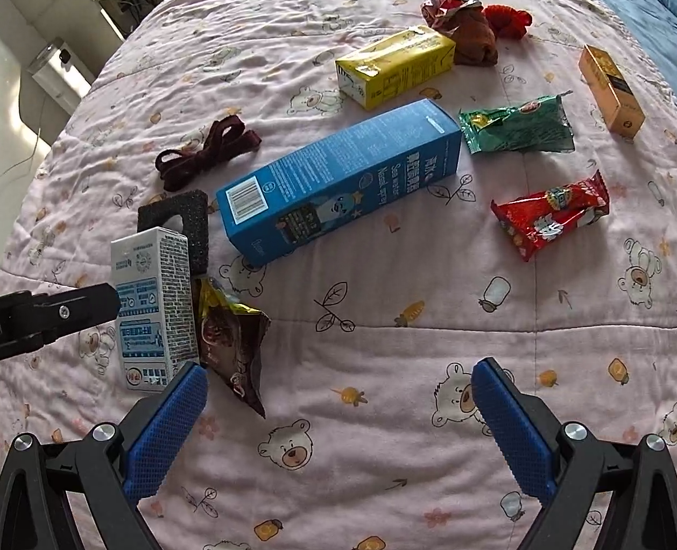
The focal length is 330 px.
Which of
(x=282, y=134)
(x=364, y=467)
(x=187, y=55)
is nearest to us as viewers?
(x=364, y=467)

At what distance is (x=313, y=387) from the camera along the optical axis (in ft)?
0.69

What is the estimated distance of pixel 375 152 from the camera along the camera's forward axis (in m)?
0.21

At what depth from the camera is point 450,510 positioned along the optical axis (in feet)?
0.56

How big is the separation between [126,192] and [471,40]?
401 millimetres

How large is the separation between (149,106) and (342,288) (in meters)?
0.36

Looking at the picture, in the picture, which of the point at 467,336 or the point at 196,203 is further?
the point at 196,203

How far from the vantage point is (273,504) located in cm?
18.8

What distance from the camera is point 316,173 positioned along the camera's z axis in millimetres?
207

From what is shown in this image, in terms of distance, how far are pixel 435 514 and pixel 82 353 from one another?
0.33m

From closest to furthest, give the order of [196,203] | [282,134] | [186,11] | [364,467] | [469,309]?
[364,467] < [469,309] < [196,203] < [282,134] < [186,11]

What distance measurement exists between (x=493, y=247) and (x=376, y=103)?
16.8 cm

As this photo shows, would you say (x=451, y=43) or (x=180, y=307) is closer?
(x=180, y=307)

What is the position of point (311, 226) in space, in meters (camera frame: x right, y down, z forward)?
(-0.019, -0.034, 0.226)

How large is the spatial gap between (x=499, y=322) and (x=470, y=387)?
0.05m

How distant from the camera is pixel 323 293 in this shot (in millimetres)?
228

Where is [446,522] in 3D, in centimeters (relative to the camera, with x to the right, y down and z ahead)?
(7.3, 16.7, 16.8)

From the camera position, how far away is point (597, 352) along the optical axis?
0.18 metres

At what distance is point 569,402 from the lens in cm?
17.7

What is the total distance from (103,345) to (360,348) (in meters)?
0.23

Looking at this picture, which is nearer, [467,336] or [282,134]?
[467,336]

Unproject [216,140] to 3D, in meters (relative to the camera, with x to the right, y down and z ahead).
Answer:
(-0.106, -0.116, 0.255)

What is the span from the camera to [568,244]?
8.26 inches
